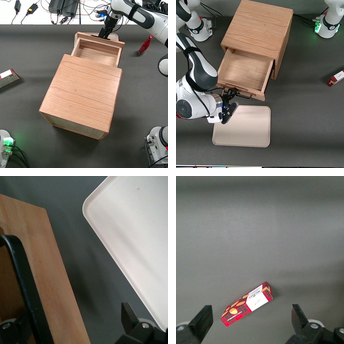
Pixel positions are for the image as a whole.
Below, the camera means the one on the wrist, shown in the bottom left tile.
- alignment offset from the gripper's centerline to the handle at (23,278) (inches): left 1.6, up 1.6
